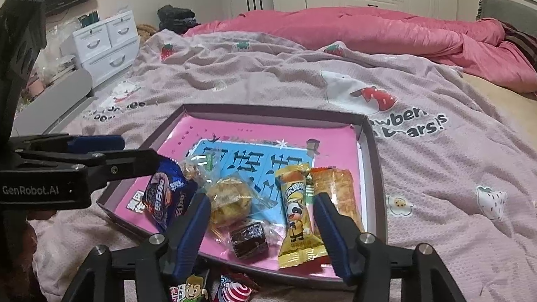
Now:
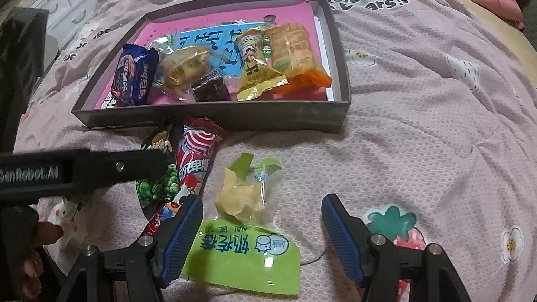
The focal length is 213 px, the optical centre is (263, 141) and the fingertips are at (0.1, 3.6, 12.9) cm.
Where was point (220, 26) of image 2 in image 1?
[261, 145]
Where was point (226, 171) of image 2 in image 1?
out of view
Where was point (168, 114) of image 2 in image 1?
[205, 259]
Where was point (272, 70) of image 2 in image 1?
[316, 239]
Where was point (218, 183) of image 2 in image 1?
out of view
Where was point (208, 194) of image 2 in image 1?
out of view
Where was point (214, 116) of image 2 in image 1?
[253, 274]
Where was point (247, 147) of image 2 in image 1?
out of view
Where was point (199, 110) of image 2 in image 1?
[239, 269]
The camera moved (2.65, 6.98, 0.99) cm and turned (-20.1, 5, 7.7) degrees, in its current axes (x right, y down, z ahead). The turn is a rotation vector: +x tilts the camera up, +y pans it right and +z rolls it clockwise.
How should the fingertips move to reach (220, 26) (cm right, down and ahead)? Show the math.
Same point in image 1: (261, 145)
Lens distortion: too large to triangulate
Depth by eye ≈ 26.1 cm
Right of the camera ≈ -6.0 cm
Down from the camera ≈ -16.2 cm
From the fingertips = (right, down, depth) − fingertips = (-6.0, -16.2, 26.1) − (0.1, 3.6, 12.9) = (-6.1, -19.8, 13.2) cm
Would the fingertips close on that exact spot? no
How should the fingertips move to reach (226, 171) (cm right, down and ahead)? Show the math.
Same point in image 1: out of view, so can't triangulate
Depth by eye ≈ 13.8 cm
Right of the camera = (x − centre x) × depth ÷ focal length = (226 − 263) × 13.8 ÷ 213 = -2.4 cm
Down from the camera = (y − centre y) × depth ÷ focal length = (171 − 141) × 13.8 ÷ 213 = 1.9 cm
From the fingertips = (right, down, depth) − fingertips = (-2.4, 1.9, 13.8) − (0.1, 3.6, 12.9) = (-2.5, -1.7, 0.9) cm
Would the fingertips close on that exact spot? maybe
